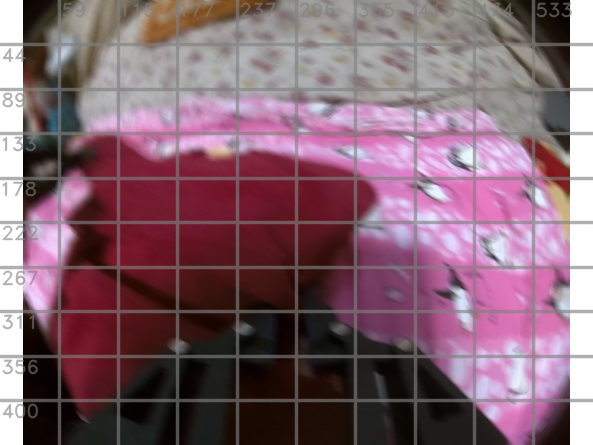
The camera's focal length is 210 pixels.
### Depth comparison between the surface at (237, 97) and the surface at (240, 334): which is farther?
When the surface at (237, 97) and the surface at (240, 334) are compared by camera distance, the farther is the surface at (237, 97).

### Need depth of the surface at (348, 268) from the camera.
The surface at (348, 268) has a depth from the camera of 14.4 cm.

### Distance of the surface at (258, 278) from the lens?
The z-distance from the camera to the surface at (258, 278) is 11.7 cm.

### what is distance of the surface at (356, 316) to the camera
From the viewpoint of this photo, the surface at (356, 316) is 12.2 cm away.

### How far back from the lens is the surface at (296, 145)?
The camera sees the surface at (296, 145) at a depth of 29.5 cm.

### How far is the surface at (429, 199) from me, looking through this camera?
From the viewpoint of this photo, the surface at (429, 199) is 18.9 cm away.

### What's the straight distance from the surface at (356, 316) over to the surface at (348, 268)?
A string stretched from the surface at (356, 316) to the surface at (348, 268) would measure 3.6 cm.

